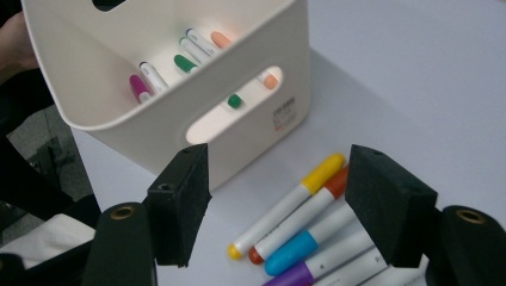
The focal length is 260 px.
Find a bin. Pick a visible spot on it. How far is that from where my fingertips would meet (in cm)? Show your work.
Where the fingertips would meet: at (273, 158), depth ≈ 11.2 cm
Bin: at (93, 43), depth ≈ 32.2 cm
Ahead = object depth − fingertip depth = 32.2 − 11.2 = 21.0 cm
Right of the fingertips ≈ -20.8 cm
Down from the fingertips ≈ -13.1 cm
Straight-line distance = √(ahead² + right² + down²) = √(21.0² + (-20.8)² + (-13.1)²) = 32.3 cm
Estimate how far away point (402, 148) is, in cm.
24.5
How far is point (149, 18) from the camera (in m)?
0.346
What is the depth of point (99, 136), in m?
0.145
